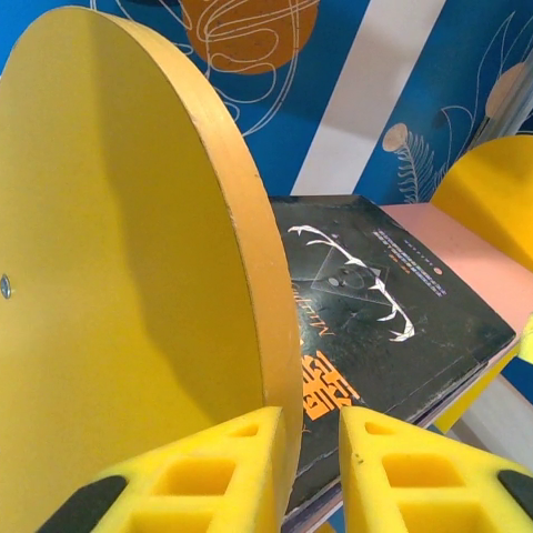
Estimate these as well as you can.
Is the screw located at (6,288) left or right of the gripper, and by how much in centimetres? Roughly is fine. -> left: 14 centimeters
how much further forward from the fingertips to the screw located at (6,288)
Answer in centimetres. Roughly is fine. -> 10 centimeters
